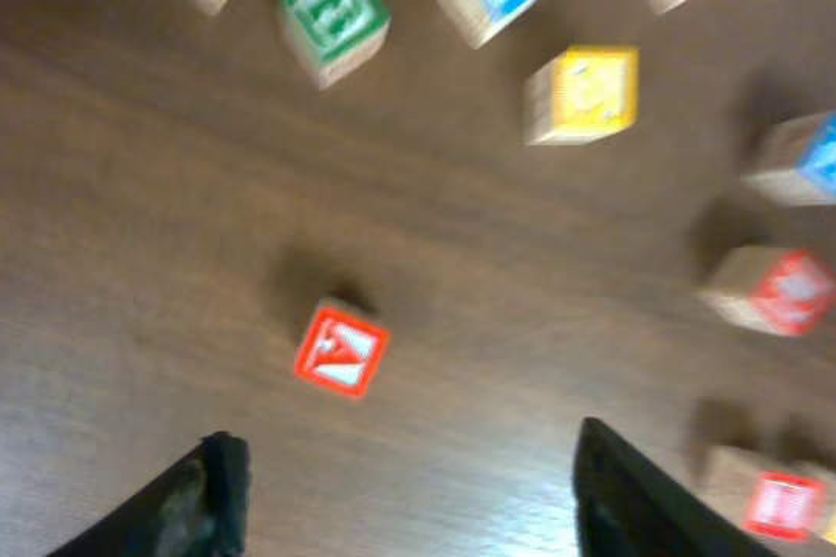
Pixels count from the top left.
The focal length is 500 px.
Input: From the camera's view, the space between the block at [821, 160] and the green-faced cube at [333, 28] lies on which side of the green-faced cube at [333, 28], left or right?
Output: right
Input: Would nudging the block at [821, 160] a little to the left in the camera's view make the gap between the block at [821, 160] and the gripper smaller or larger?
Output: smaller
Input: If a horizontal line sweeps down the photo from its top edge, which would it touch first, the red-faced cube at [342, 347] or the block at [821, 160]?
Output: the block
